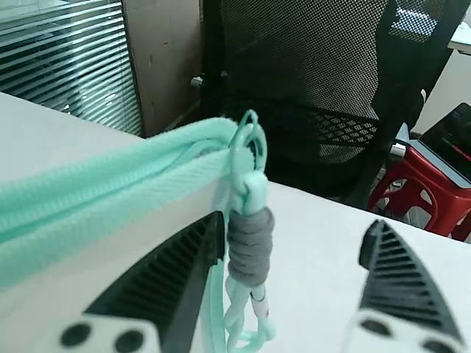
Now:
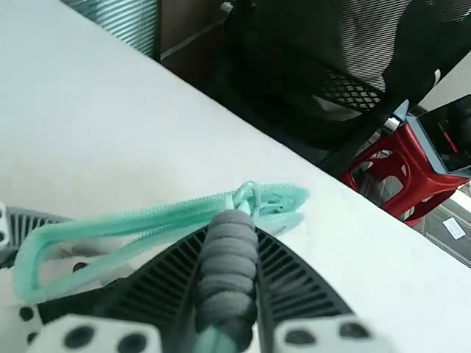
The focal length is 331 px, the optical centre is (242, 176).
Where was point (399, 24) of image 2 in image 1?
[373, 42]
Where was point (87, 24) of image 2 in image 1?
[48, 112]
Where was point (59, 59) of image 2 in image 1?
[18, 151]
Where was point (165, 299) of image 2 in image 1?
on the gripper
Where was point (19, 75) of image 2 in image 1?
out of view
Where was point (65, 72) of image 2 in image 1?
[25, 162]
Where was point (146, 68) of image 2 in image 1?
[119, 139]
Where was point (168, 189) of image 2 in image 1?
hidden
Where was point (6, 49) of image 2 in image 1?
out of view
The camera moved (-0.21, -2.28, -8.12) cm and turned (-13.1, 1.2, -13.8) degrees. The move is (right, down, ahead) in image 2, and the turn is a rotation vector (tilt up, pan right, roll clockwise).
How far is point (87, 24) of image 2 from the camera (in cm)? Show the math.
In image 1: (48, 112)
Lens distortion: small
With the camera's turn undone = (48, 112) rotated by (13.1, -1.2, 13.8) degrees = (53, -24)
Parallax in y = -24 − 24 = -48 px
Pixels from centre = -24 − 176 = -200 px
Depth = (focal length × move down − pixels from centre × move ahead) / parallax = (331 × (-2.28) − (-200) × (-8.12)) / (-48) = (-754.68 − 1624) / (-48) = -2378.68 / (-48) = 49.6 cm
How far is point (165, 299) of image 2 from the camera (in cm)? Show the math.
In image 1: it moves with the camera, so can't triangulate
Depth by eye ≈ 8.9 cm
